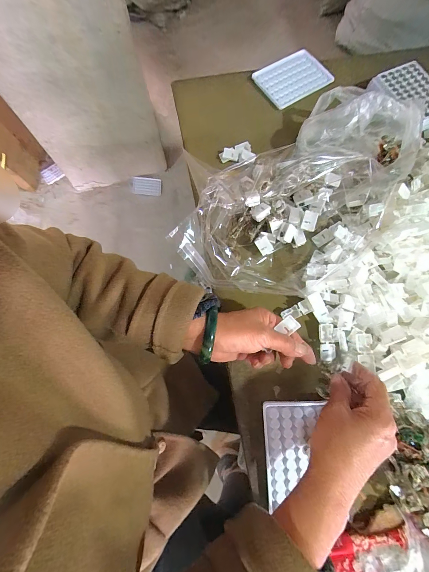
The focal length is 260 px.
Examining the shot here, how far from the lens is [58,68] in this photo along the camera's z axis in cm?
70.2

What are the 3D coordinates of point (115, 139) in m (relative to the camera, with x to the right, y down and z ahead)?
(-0.368, -0.546, 0.960)

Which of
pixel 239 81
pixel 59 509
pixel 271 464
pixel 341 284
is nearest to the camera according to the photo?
pixel 59 509

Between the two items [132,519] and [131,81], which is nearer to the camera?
[132,519]

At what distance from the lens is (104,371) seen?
8.50 inches

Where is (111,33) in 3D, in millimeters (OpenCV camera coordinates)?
(-260, -641, 652)

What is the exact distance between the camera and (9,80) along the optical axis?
27.69 inches

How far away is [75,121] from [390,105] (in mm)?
918

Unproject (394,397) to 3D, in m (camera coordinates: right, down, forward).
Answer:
(0.234, 0.144, 0.335)

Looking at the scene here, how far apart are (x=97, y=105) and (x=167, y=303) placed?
860 millimetres

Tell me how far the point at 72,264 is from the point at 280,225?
0.275m

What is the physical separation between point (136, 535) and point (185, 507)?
139mm

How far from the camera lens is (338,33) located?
1479mm

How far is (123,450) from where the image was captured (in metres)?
0.218

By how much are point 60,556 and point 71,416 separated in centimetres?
8.2

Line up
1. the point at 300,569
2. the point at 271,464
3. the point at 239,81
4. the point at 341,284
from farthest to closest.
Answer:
the point at 239,81 > the point at 341,284 > the point at 271,464 > the point at 300,569

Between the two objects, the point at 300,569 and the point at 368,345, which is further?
the point at 368,345

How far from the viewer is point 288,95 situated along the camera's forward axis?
0.471m

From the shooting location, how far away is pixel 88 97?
79.0cm

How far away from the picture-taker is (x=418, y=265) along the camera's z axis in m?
0.336

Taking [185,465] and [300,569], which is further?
[185,465]

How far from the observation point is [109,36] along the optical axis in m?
0.658

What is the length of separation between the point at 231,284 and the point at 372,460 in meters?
0.232
